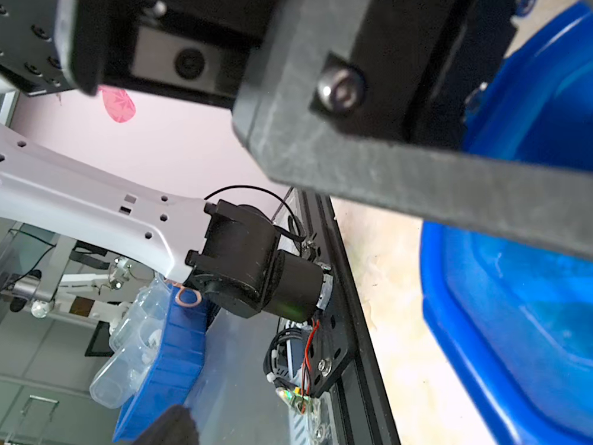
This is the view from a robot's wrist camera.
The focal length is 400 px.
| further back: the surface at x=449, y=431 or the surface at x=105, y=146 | The surface at x=105, y=146 |
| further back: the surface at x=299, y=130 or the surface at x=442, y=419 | The surface at x=442, y=419 |
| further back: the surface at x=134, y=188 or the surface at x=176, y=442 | The surface at x=134, y=188 |
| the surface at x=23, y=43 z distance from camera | 0.170 m |
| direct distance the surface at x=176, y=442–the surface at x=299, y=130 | 0.067 m |
